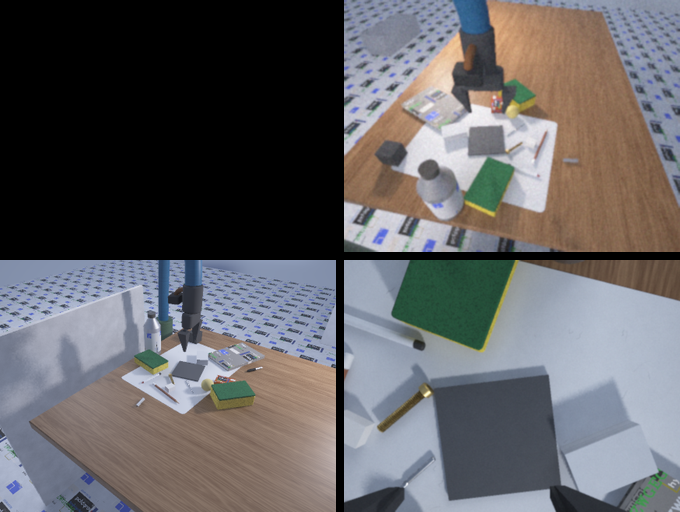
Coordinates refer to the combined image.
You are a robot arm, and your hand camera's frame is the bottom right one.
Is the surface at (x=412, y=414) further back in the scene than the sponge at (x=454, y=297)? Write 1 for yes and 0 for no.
1

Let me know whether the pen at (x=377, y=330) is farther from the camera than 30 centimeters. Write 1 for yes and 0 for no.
0

